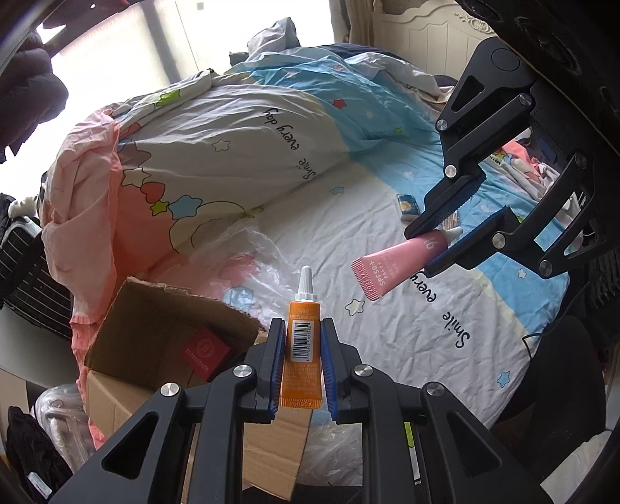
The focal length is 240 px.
**Question:** How much farther than the orange tube near (301, 349) is the cardboard box near (155, 322) from the camera (millimetres)? Reply in plain English.
**Answer:** Close to 256mm.

**Question:** What's the z-distance of the point at (432, 298) from the camera (millimetres)? Reply in plain English.
**Answer:** The point at (432, 298) sits about 367mm away.

**Question:** Determine the distance from the orange tube near (301, 349) to the point at (377, 193). Use millimetres. Reply in plain English.
**Answer:** About 487mm.

**Question:** Could you check if the point at (471, 111) is closer to the camera than 200mm?
**Answer:** yes

**Question:** From the camera, how far is the point at (377, 193) (millimetres)? Reply in plain English.
**Answer:** Approximately 514mm.

**Question:** How far is the point at (439, 141) from where the picture was taken (millimetres)? Reply in plain English.
**Answer:** The camera is 574mm from the point at (439, 141).

